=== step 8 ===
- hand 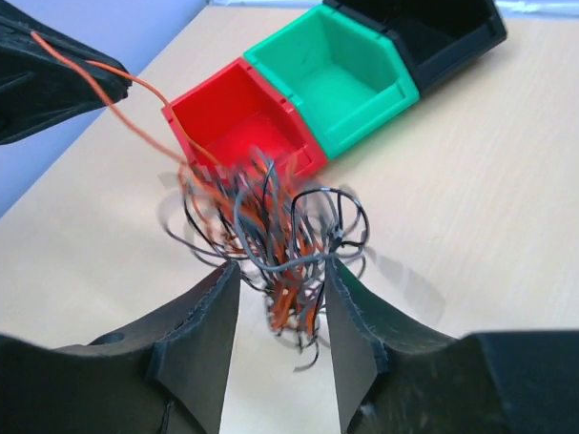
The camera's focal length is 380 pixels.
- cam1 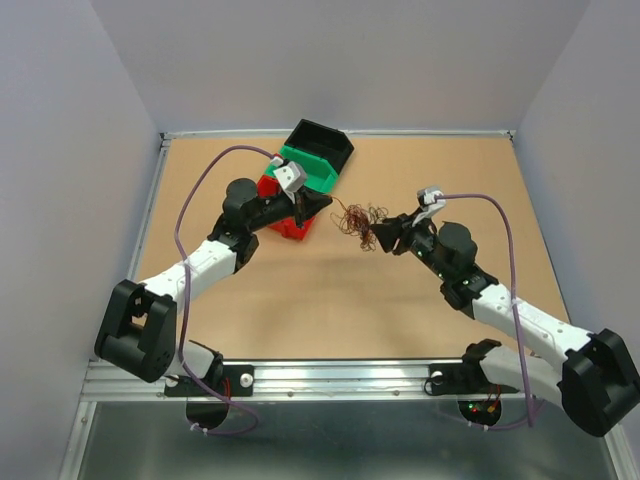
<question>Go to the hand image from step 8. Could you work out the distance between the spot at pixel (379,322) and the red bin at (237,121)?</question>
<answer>46.0 cm</answer>
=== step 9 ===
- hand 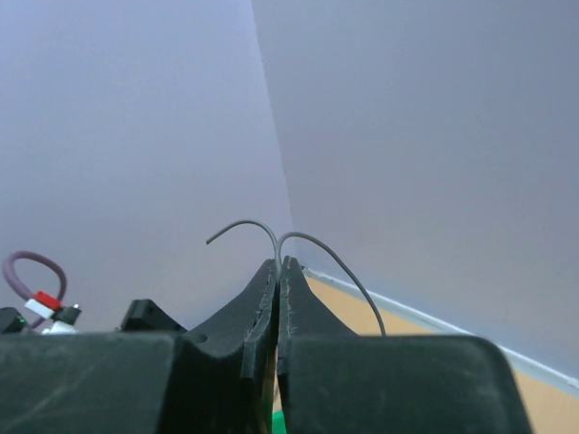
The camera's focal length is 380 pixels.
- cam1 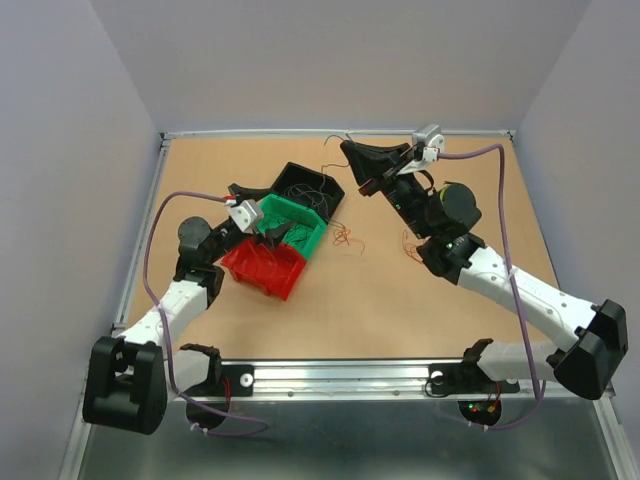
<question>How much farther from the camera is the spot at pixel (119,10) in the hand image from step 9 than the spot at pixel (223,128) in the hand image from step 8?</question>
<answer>9.8 cm</answer>
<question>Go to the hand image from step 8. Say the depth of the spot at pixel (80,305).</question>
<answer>44.1 cm</answer>
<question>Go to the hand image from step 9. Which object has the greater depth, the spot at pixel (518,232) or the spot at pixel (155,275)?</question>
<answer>the spot at pixel (155,275)</answer>
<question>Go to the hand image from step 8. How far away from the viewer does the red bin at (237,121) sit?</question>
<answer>50.8 cm</answer>
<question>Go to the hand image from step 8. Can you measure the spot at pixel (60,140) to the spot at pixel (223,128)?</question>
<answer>36.5 cm</answer>
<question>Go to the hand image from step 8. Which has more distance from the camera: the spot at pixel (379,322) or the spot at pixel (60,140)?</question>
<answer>the spot at pixel (60,140)</answer>
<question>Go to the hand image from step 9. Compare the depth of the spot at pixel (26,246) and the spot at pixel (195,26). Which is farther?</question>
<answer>the spot at pixel (195,26)</answer>
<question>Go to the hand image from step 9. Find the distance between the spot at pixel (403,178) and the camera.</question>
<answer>66.3 cm</answer>
